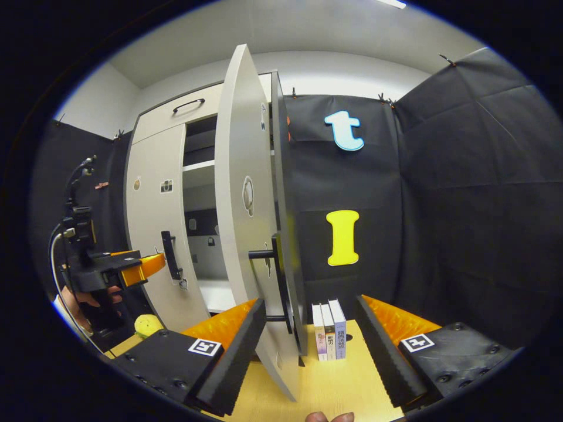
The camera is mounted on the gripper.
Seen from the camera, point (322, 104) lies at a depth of 71.2 centimetres.
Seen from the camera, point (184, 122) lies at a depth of 33.3 centimetres.
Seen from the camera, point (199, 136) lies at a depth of 42.4 centimetres.
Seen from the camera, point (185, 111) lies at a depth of 33.5 centimetres.
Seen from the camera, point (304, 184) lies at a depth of 70.8 centimetres.
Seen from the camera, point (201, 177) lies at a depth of 43.6 centimetres.
